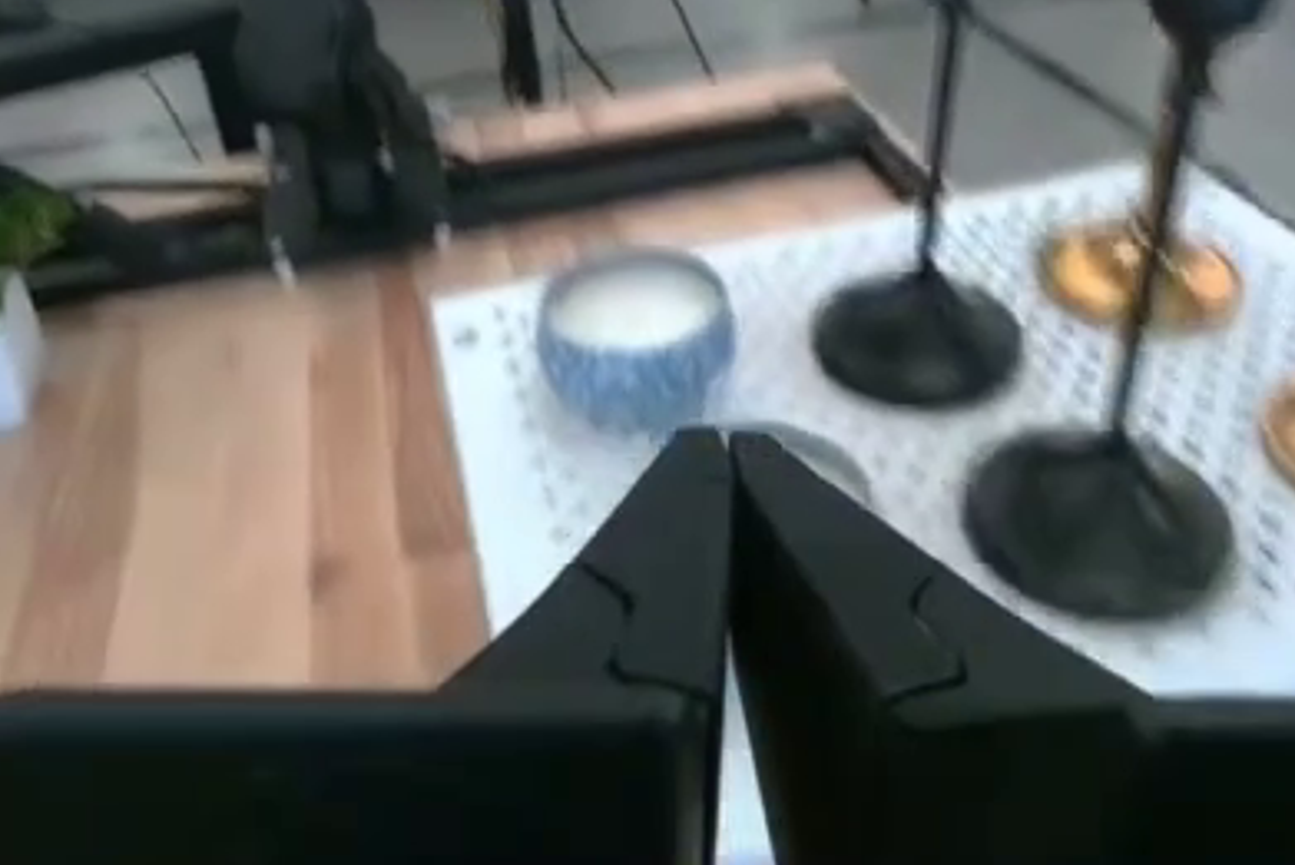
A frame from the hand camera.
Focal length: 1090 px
Question: In a left-to-right scan of the image, is the black candle stick holder seen at [1097, 521] met before or after the midpoint?
Answer: after

Question: Scanning the photo from its right edge to its left, does the centre come after or before the black candle stick holder seen at [1097, 521]?
Answer: after

